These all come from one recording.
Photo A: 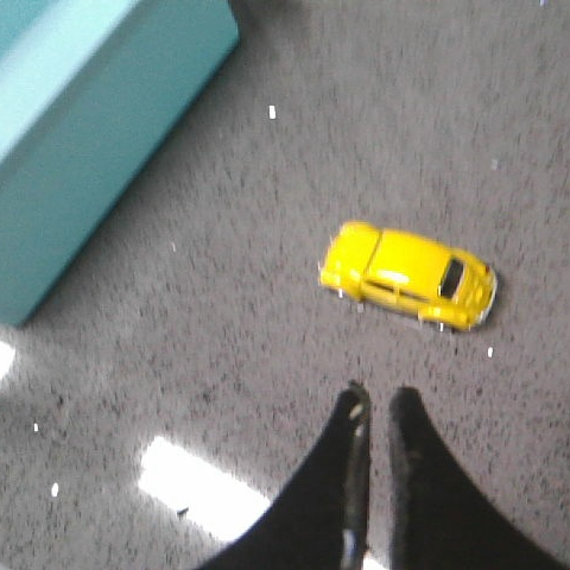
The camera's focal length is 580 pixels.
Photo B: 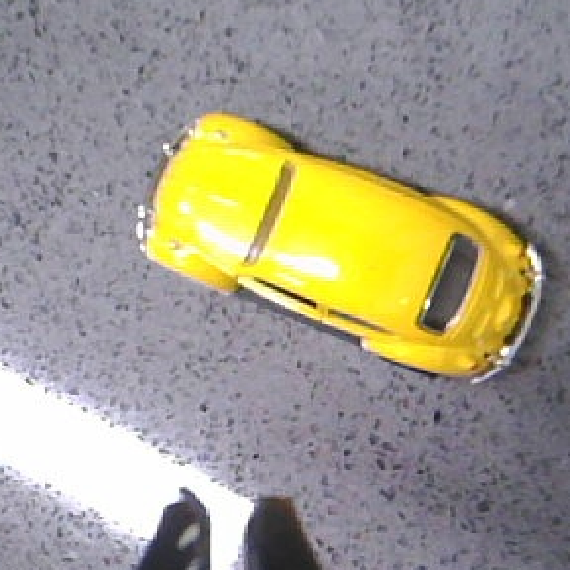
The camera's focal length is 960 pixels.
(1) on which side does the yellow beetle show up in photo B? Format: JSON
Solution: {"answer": "right"}
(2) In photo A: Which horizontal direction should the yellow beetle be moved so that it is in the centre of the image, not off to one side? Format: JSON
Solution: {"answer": "left"}
